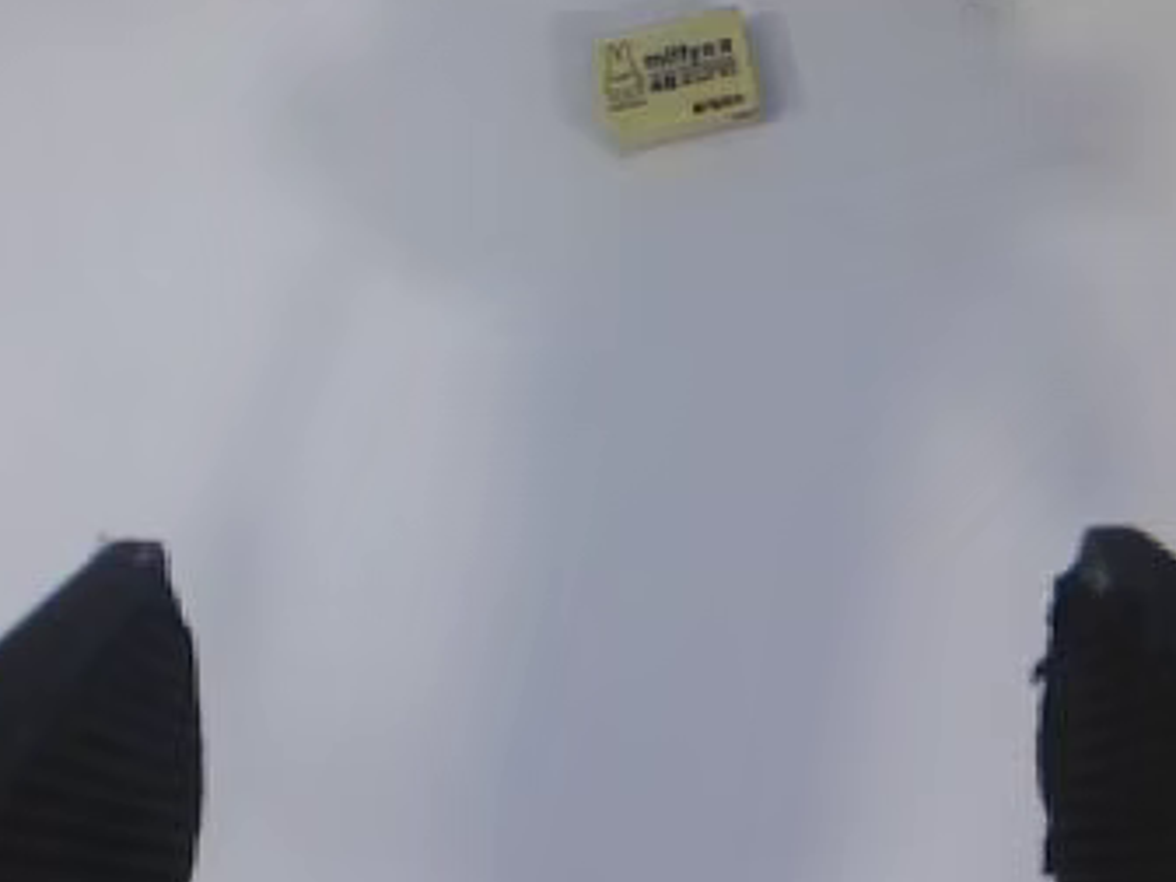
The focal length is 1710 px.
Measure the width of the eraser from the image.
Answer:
Looks like 22 millimetres.
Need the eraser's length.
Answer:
About 32 millimetres, I think.
